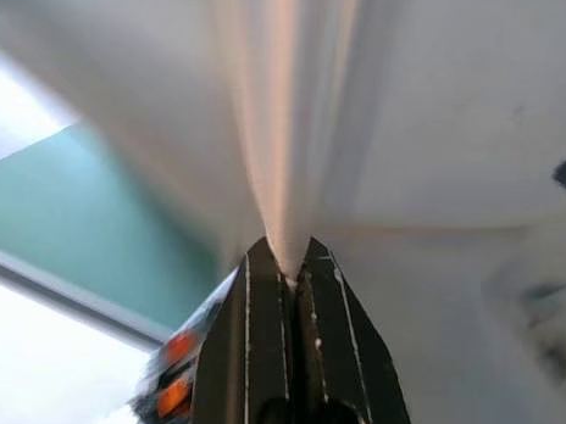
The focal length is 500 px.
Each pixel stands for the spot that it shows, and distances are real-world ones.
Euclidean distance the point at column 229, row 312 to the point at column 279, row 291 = 1 cm
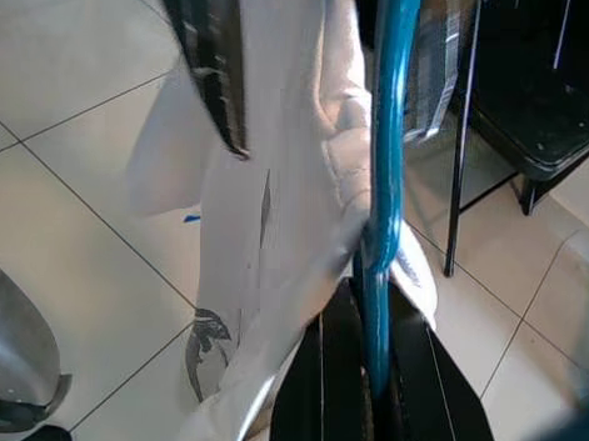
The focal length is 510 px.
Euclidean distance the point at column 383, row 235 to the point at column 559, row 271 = 130 cm
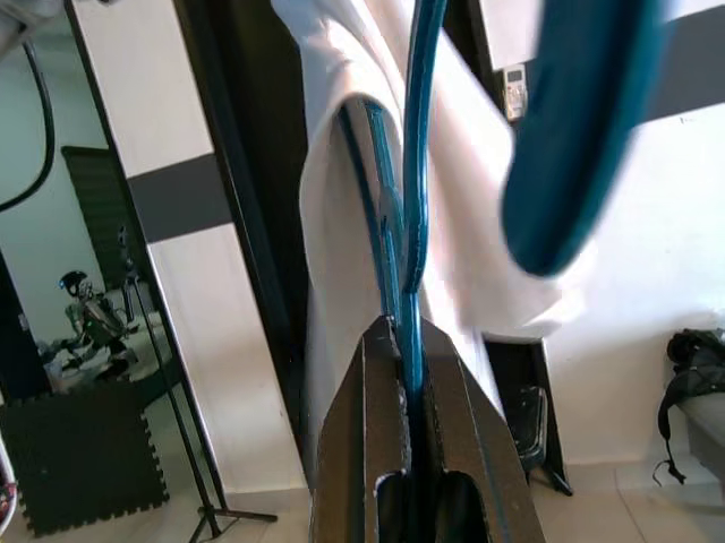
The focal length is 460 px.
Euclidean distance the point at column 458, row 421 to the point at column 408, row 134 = 5 cm
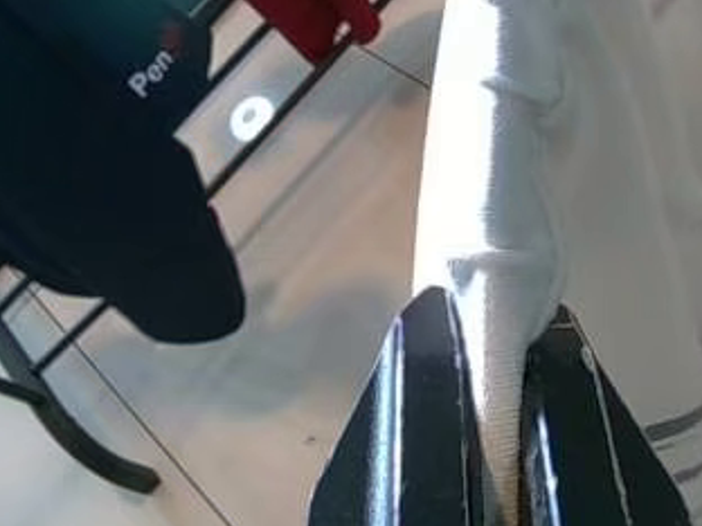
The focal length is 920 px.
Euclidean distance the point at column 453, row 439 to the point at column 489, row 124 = 4 cm
